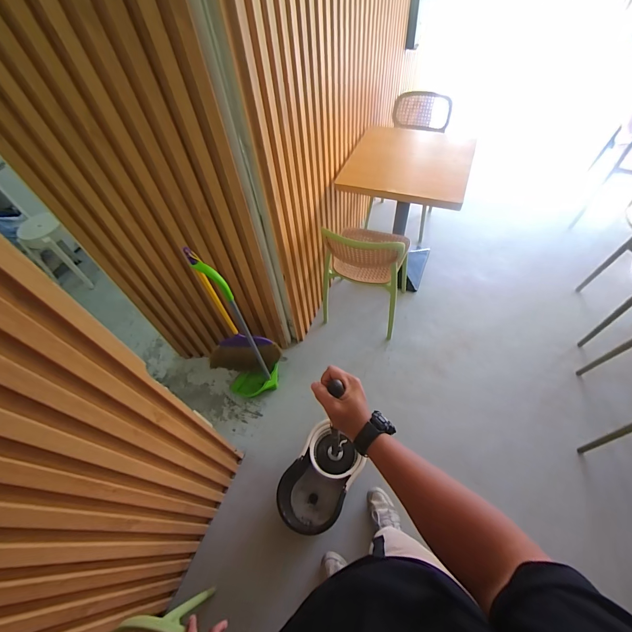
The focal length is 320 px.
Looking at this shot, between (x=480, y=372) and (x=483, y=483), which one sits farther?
(x=480, y=372)

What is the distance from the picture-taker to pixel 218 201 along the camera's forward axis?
41.38 inches

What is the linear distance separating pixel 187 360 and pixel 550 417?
1.87 m

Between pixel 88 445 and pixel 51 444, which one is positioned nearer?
pixel 51 444

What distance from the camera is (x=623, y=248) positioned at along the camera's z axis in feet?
5.34

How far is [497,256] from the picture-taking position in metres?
2.07

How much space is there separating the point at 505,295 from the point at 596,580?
4.224ft

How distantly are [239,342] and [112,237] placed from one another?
2.210 ft

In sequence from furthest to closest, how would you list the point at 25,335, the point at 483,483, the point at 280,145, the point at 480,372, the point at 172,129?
the point at 480,372, the point at 483,483, the point at 280,145, the point at 172,129, the point at 25,335

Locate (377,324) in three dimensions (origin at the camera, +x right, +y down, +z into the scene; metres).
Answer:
(0.350, 0.051, 1.817)

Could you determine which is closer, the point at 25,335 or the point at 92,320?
the point at 25,335

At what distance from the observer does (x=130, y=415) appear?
0.75 meters

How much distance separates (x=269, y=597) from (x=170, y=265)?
131.0 cm

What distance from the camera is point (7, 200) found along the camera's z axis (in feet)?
6.09

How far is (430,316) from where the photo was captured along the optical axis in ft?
6.01

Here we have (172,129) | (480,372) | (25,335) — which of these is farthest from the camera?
(480,372)

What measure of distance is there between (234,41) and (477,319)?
163.8cm

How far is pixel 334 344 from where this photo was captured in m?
1.80

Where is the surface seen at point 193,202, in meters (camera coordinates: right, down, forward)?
(-0.402, -0.373, 1.042)

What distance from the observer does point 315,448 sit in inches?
51.72

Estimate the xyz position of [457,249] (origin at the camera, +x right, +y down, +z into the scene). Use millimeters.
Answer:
(964, -455, 2165)

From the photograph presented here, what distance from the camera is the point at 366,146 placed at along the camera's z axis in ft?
5.78

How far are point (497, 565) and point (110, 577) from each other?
999mm
